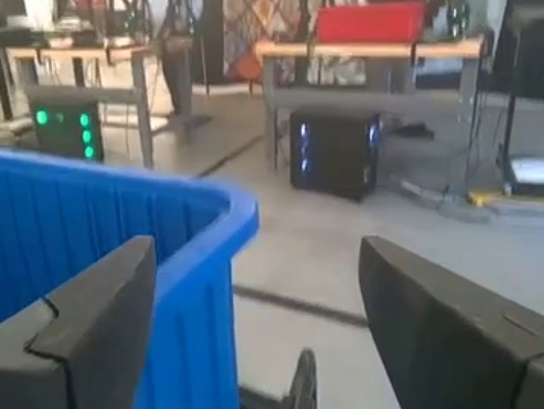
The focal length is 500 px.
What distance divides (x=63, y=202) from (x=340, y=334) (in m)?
1.552

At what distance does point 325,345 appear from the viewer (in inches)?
69.53

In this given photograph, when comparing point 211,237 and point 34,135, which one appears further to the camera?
point 34,135

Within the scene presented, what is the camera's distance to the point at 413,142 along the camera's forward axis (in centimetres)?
301.5

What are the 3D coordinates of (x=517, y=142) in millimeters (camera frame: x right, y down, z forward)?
(1741, -448, 3702)

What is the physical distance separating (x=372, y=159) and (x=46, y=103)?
91.14 inches

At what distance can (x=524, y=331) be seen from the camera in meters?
0.066

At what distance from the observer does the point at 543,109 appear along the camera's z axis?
450.6cm

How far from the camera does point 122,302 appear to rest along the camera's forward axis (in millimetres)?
78

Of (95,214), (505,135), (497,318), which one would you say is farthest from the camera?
(505,135)

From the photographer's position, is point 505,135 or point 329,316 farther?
point 505,135

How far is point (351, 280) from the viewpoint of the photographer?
2.140 meters

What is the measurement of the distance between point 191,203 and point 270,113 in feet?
9.524

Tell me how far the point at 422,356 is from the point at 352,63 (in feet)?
10.697

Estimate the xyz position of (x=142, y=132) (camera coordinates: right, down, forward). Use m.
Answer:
(-0.910, -0.506, 3.327)

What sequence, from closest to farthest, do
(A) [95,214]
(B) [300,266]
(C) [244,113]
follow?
(A) [95,214]
(B) [300,266]
(C) [244,113]

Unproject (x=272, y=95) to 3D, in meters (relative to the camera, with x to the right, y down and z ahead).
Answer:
(-0.009, -0.693, 3.105)

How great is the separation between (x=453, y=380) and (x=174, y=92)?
3881 mm

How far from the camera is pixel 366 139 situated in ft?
8.810

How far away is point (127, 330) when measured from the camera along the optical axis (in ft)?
0.263

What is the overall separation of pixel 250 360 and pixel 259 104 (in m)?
3.619

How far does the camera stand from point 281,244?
241.3cm

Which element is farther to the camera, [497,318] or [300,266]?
[300,266]
